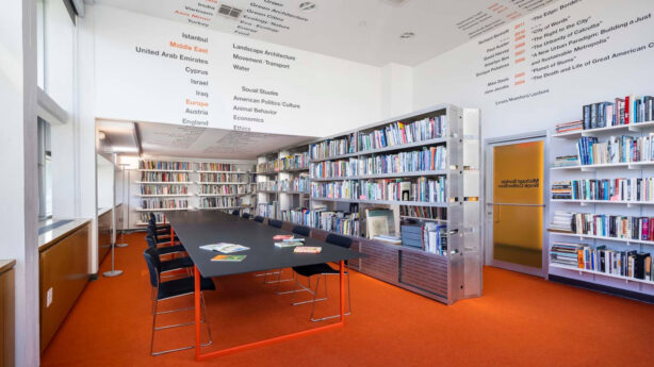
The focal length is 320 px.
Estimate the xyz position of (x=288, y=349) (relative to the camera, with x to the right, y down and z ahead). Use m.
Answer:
(-0.33, 1.40, 2.74)

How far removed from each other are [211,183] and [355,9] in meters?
7.75

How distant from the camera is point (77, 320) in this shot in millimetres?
3344

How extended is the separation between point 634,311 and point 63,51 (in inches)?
304

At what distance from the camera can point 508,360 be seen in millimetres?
2564

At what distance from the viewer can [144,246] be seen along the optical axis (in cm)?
768

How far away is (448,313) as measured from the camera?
3537 millimetres

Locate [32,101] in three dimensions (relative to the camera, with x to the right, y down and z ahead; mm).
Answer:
(-2072, -577, 2285)

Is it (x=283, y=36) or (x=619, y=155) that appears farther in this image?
(x=283, y=36)

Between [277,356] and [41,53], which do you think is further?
[41,53]

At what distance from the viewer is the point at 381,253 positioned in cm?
479

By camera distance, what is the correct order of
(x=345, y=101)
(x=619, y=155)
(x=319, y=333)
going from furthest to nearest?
1. (x=345, y=101)
2. (x=619, y=155)
3. (x=319, y=333)

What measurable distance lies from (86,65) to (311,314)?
14.9 feet

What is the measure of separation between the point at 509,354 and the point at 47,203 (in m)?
6.33

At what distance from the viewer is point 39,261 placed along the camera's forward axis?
2.64m

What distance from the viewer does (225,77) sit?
546 cm

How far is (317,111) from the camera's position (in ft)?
20.9

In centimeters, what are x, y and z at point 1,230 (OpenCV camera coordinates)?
(-208, 30, 207)

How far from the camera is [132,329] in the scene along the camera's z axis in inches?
124

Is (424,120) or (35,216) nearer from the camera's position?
(35,216)

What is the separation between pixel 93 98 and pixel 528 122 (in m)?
6.50

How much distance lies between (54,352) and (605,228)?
5954mm

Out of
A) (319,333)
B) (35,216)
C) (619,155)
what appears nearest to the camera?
(35,216)
